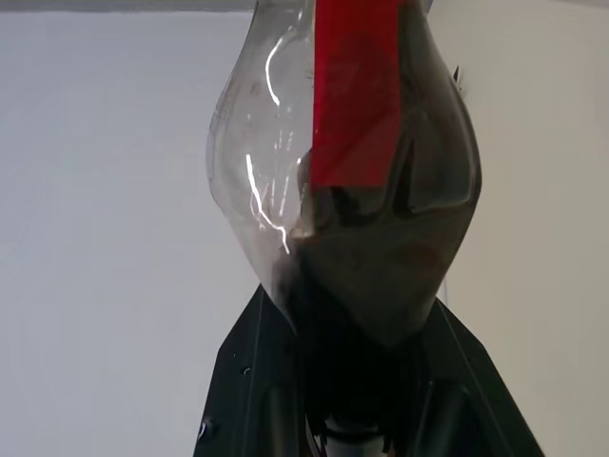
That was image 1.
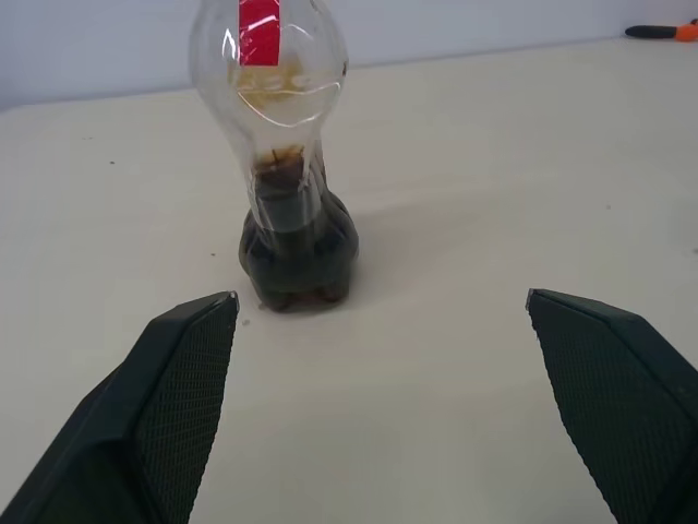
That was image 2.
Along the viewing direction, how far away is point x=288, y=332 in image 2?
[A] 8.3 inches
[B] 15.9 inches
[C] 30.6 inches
[A]
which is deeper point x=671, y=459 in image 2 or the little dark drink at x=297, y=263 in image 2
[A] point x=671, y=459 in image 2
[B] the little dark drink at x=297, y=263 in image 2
[B]
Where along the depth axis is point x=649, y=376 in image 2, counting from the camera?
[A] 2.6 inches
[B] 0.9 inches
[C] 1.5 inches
[A]
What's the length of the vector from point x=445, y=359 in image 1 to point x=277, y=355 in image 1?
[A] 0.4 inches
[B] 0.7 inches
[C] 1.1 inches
[C]
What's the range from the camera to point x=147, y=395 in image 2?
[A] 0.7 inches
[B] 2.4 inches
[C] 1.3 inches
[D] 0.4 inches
[B]
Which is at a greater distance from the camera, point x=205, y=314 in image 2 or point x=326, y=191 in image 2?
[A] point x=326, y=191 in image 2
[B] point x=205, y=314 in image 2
[A]
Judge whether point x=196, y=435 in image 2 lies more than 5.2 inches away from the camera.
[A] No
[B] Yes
[A]
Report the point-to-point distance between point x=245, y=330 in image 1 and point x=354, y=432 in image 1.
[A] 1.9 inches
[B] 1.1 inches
[B]
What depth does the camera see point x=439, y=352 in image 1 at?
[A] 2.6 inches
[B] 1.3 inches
[A]
